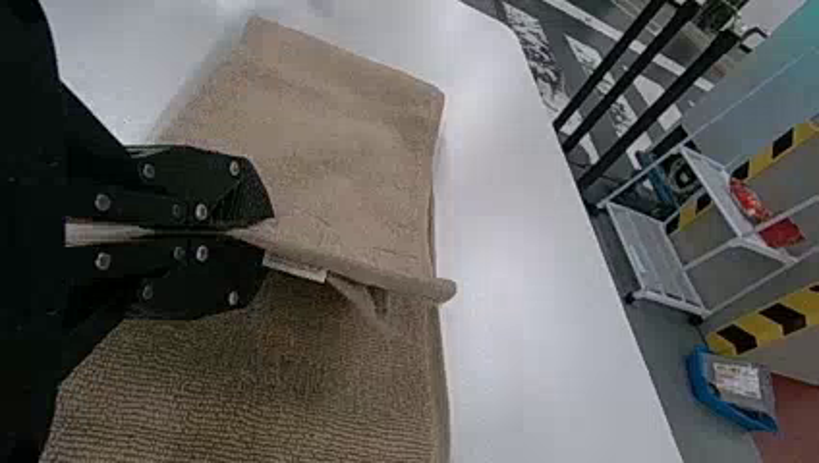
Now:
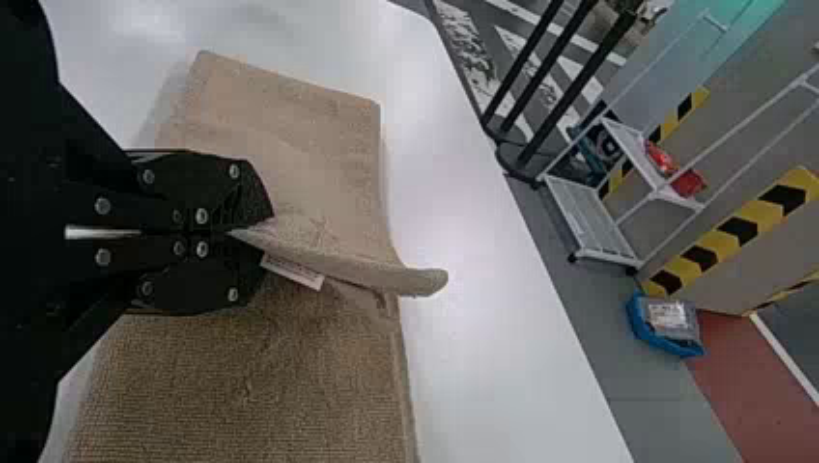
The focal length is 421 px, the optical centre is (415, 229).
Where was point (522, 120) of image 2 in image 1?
[587, 139]
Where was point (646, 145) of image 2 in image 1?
[730, 183]
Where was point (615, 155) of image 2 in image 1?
[689, 188]
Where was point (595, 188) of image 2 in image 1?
[663, 221]
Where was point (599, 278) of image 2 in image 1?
[658, 324]
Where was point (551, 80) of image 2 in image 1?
[623, 99]
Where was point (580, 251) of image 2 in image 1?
[639, 292]
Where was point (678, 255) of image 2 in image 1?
[756, 311]
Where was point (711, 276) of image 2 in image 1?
[795, 341]
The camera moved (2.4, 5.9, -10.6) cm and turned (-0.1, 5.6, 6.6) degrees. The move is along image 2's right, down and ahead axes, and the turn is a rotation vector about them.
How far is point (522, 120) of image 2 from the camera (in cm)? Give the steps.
In image 1: (587, 139)
Lens distortion: small
Corrected for the turn = (587, 139) rotated by (0.1, -5.6, -6.6) degrees = (530, 125)
Disparity in x = 530 − 522 = 8 px, too small to triangulate
Estimated depth ≈ 279.6 cm
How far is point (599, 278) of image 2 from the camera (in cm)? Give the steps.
In image 1: (658, 324)
Lens distortion: small
Corrected for the turn = (658, 324) rotated by (0.1, -5.6, -6.6) degrees = (615, 294)
Disparity in x = 615 − 599 = 16 px
Pixels from centre = 615 − 415 = 200 px
Depth = (focal length × move right − pixels from centre × move ahead) / disparity = (421 × 2.4 − 200 × (-10.6)) / 16 = (1010.4 − (-2120)) / 16 = 3130.4 / 16 = 195.7 cm
